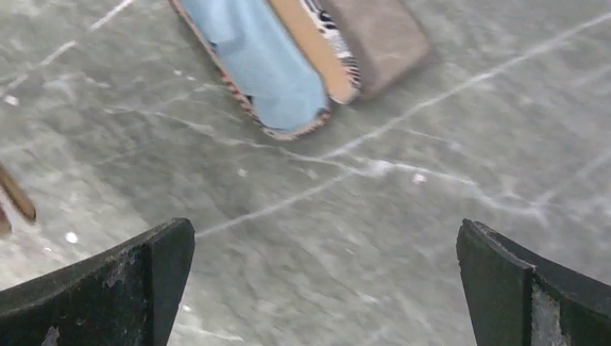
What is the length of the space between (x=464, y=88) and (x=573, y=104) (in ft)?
0.33

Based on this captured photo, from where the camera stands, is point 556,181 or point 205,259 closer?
point 205,259

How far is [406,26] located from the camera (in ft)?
1.15

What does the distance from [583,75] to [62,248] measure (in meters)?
0.45

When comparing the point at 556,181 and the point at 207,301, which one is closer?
the point at 207,301

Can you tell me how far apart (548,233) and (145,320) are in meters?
0.35

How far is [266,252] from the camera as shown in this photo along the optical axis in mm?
357

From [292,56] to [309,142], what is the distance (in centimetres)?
6.7

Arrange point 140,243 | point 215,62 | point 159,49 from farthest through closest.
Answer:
point 159,49, point 215,62, point 140,243

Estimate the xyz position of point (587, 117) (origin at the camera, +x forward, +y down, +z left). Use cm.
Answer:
(38.9, -4.9, -25.0)

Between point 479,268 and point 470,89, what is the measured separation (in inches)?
11.66

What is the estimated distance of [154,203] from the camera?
35.6 centimetres

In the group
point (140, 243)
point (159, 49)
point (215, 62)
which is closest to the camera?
point (140, 243)

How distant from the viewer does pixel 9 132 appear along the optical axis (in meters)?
0.36

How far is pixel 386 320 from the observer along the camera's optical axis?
356mm

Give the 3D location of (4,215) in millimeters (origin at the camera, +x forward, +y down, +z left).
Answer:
(225, 20, 140)

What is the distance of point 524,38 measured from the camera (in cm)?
39.4

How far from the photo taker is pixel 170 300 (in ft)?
0.44

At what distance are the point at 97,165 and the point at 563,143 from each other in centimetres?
38.2

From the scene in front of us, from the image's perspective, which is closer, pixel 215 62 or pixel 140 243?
pixel 140 243

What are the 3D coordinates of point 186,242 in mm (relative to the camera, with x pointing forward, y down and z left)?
(151, 22, 38)

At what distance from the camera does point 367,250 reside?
362mm

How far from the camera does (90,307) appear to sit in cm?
9.3
